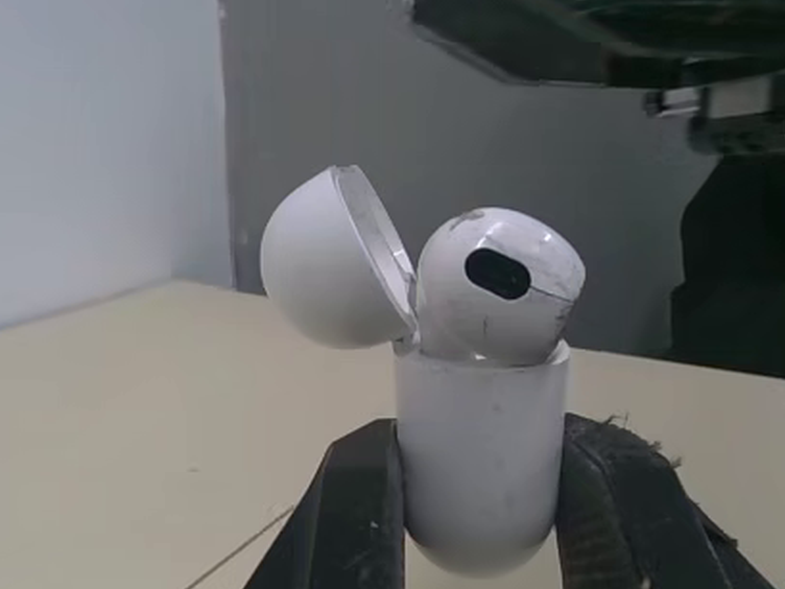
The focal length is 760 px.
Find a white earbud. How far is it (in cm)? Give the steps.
Location: (499, 279)
Edges: (416, 277), (578, 295)
Size in the image = sqrt((578 - 416)**2 + (295 - 277)**2) = 163 px
True size ~ 1.7 cm
Distance = focal length * true size / size in the image = 760 * 1.7 / 163 = 7.9 cm
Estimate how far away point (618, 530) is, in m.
0.07
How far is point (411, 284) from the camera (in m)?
0.08
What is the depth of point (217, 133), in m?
0.79
